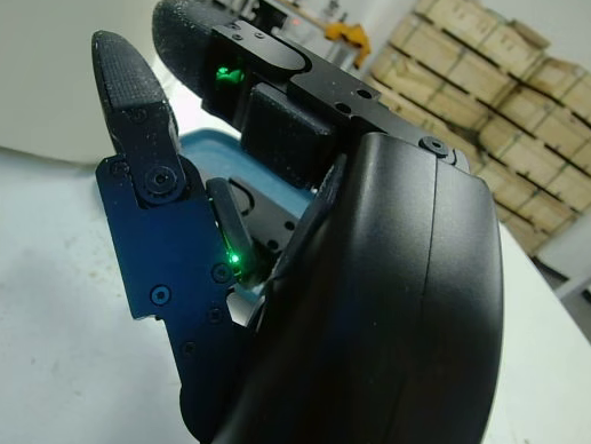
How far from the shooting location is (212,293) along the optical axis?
7.3cm

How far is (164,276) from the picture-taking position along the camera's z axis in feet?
0.233

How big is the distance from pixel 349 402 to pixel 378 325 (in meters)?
0.012

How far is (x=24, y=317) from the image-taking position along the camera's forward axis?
0.507ft

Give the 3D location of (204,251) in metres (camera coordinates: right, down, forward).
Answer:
(-0.020, 0.006, 0.073)

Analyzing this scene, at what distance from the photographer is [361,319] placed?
0.056 meters

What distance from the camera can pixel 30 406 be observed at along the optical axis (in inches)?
5.34

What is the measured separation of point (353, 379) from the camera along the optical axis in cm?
5.4

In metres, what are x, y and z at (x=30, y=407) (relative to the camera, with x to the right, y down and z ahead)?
(-0.113, 0.080, 0.135)

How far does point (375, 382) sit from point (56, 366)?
0.534 feet

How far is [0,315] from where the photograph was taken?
14.9 cm

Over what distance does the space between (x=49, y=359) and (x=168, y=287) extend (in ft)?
0.423

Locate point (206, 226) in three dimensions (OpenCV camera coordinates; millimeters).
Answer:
(-20, 1, 74)

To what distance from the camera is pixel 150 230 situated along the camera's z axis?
0.072 m

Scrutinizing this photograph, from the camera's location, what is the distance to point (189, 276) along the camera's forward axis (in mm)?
72
